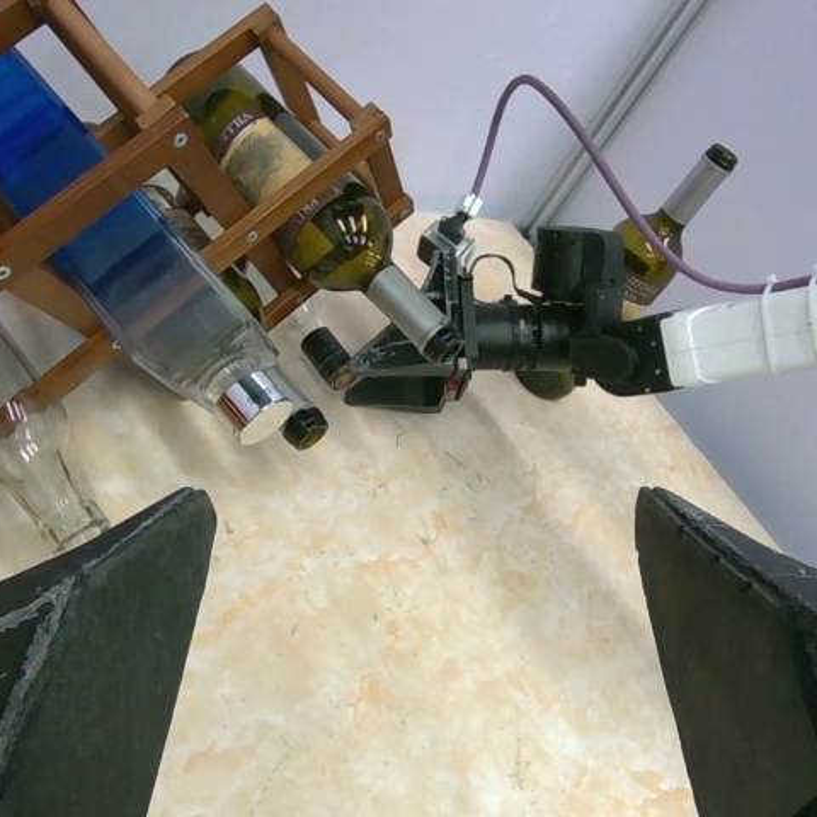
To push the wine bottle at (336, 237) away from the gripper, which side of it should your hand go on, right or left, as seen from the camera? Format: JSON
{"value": "right"}

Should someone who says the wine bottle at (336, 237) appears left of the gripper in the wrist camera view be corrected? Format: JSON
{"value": "no"}

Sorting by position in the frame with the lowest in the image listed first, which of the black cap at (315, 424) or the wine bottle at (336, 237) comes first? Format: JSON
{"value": "the black cap"}

